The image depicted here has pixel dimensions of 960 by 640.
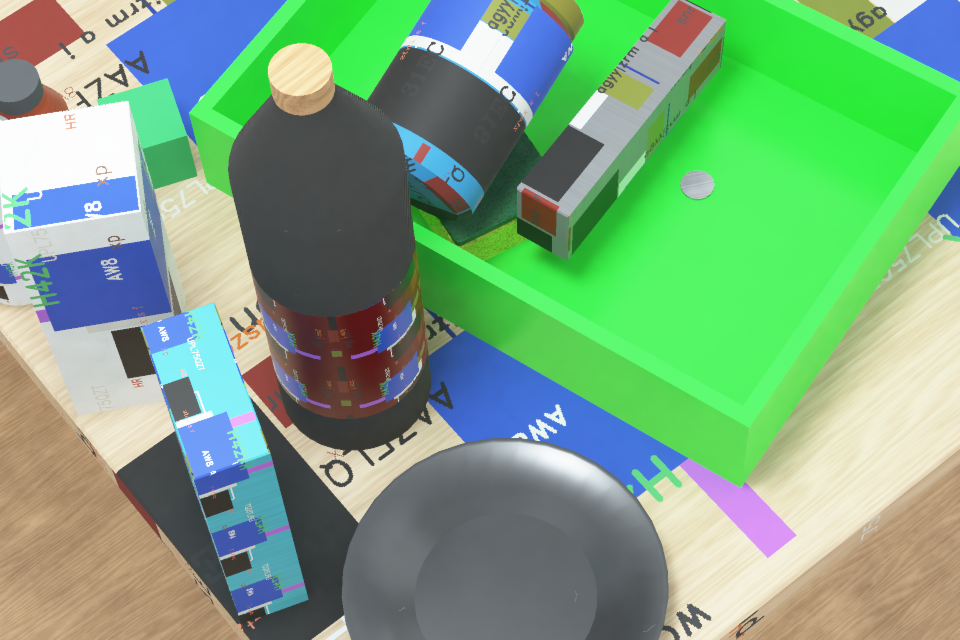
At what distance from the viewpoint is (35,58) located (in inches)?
58.35

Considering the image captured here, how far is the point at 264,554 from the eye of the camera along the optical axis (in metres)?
1.223

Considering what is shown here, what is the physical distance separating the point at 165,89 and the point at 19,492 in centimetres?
104.7

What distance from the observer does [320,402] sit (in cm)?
128.8

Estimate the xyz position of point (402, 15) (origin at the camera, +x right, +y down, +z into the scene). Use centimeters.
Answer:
(-4.9, -19.4, 148.4)

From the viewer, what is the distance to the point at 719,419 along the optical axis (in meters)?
1.263

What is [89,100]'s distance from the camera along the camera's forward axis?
1464 millimetres

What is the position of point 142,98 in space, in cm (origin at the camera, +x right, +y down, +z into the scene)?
(-20.4, -13.4, 140.9)

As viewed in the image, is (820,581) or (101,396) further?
(820,581)

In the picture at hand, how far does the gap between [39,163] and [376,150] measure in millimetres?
188

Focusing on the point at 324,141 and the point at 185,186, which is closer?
the point at 324,141

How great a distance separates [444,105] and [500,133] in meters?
0.038

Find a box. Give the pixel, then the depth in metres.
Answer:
(619, 127), 1.339 metres

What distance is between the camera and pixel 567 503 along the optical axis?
4.276ft

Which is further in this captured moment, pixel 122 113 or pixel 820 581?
pixel 820 581

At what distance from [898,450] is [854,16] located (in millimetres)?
306

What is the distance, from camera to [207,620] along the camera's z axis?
7.525 ft

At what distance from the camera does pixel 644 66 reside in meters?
1.362

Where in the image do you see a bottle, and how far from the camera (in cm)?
(332, 255), 115.0 cm
